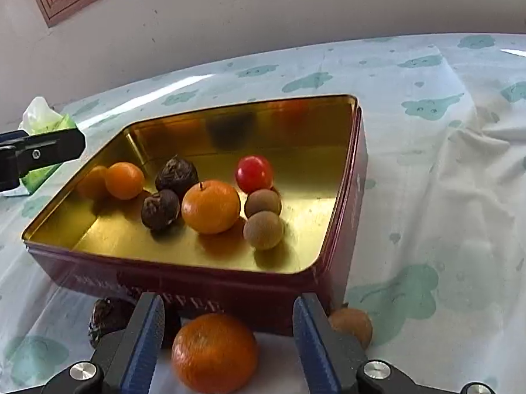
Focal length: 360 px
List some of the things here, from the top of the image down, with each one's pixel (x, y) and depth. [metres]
1. red metal tin box: [315, 147]; 0.298 m
2. red cherry tomato: [253, 173]; 0.263 m
3. dark dried mushroom: [178, 175]; 0.303 m
4. orange tangerine: [125, 181]; 0.322 m
5. brown longan fruit: [259, 200]; 0.238 m
6. orange tangerine: [209, 207]; 0.242 m
7. dark dried mushroom: [159, 210]; 0.276 m
8. brown longan fruit: [264, 230]; 0.220 m
9. dark dried mushroom: [109, 315]; 0.198 m
10. brown longan fruit: [357, 322]; 0.149 m

